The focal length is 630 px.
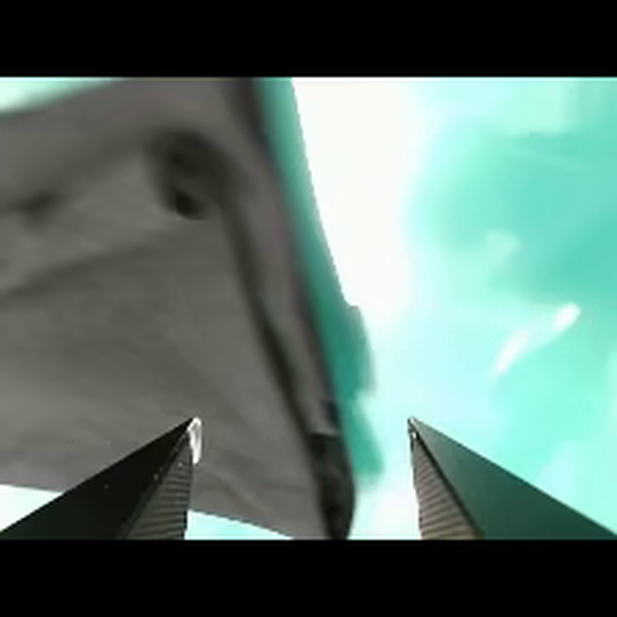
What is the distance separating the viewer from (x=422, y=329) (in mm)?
214

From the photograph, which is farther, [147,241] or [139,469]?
[147,241]

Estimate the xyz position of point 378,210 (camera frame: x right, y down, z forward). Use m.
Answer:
(0.035, -0.041, 0.198)

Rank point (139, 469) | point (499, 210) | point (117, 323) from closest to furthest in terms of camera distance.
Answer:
point (139, 469) < point (499, 210) < point (117, 323)

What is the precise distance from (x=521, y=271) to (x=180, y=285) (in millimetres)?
123

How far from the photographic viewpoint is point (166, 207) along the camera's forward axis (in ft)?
0.74

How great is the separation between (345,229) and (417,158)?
0.03 meters

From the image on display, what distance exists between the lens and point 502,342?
206 mm

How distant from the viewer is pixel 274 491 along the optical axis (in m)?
0.29

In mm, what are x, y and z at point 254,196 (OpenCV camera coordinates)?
(-4, -49, 211)

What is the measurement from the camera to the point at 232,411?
0.27 metres

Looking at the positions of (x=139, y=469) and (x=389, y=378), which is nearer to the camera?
(x=139, y=469)

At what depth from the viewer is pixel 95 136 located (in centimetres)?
22.2

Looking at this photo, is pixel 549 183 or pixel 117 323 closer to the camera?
pixel 549 183

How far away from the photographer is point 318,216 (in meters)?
0.21

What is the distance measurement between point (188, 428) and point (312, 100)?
0.339 ft

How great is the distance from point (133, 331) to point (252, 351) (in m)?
0.06

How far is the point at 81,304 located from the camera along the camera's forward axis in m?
0.27

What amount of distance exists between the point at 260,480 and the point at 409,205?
0.15 metres

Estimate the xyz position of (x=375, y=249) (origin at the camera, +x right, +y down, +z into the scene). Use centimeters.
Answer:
(3.5, -3.0, 20.5)

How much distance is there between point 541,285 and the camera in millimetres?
191

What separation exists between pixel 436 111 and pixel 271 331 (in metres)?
0.10

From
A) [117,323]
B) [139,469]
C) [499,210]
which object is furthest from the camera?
[117,323]
